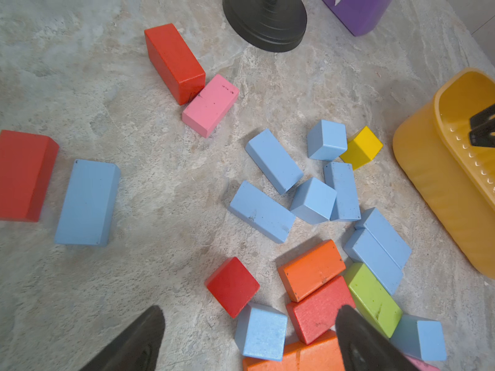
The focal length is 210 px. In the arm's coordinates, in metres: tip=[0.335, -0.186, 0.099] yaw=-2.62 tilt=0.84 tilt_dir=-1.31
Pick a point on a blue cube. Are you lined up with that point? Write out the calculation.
Blue cube: at (260, 330)
Spot straight below the gripper: (230, 296)
Gap right in the picture ≈ 0.023 m
Gap up in the picture ≈ -0.022 m
Picture right, in the arm's axes = (cos(yaw), sin(yaw)) = (cos(-2.62), sin(-2.62)) = (-0.867, -0.498)
Picture up, in the arm's axes = (-sin(yaw), cos(yaw)) = (0.498, -0.867)
Move = gap right × picture right + gap up × picture up = 0.023 × (-0.867, -0.498) + (-0.022) × (0.498, -0.867) = (-0.031, 0.008) m
New position = tip + move = (0.335, -0.186) + (-0.031, 0.008) = (0.304, -0.178) m
Length of the move = √((-0.031)² + 0.008²) = 0.032 m
Lined up (within 0.02 m)? 0.032 ≥ 0.02, so no
